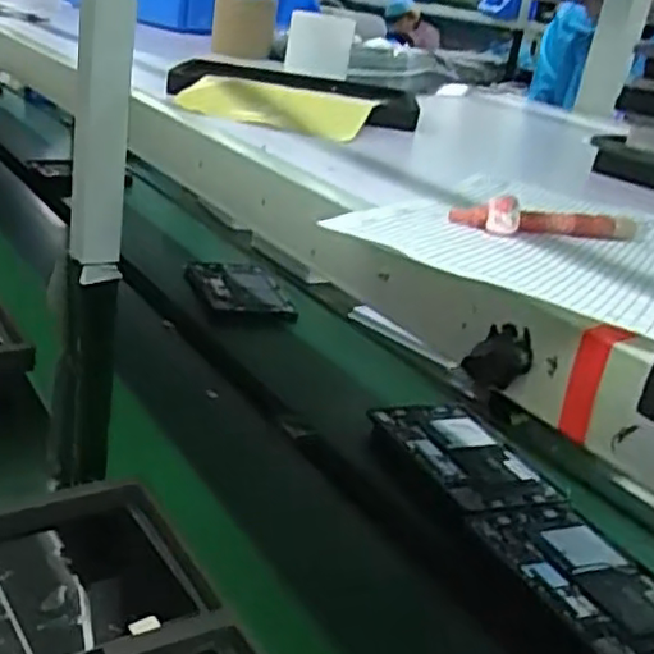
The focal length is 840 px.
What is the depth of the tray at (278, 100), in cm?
86.3
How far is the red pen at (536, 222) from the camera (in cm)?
51.7
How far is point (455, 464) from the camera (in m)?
1.165
